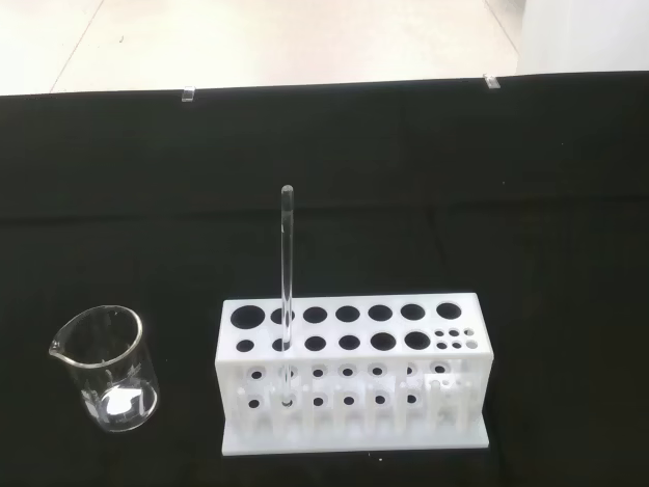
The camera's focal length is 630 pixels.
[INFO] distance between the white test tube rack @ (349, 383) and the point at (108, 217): 0.43 meters
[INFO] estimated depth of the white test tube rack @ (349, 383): 0.54 meters
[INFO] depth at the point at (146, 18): 3.09 meters
